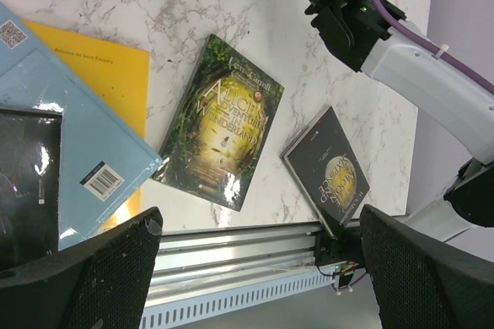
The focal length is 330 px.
**Question:** Along the approach vector, what's the offset from the TCP to the yellow book at column 112, row 68? [inches]
**Answer:** Approx. 9.8 inches

**Question:** Where does the green leafy-cover book at column 212, row 148 sit, left or right, with respect to the gripper?
**Answer:** Left

**Question:** What's the along-axis gap between the gripper tips and the green leafy-cover book at column 212, row 148? [inches]
**Answer:** Approx. 9.6 inches

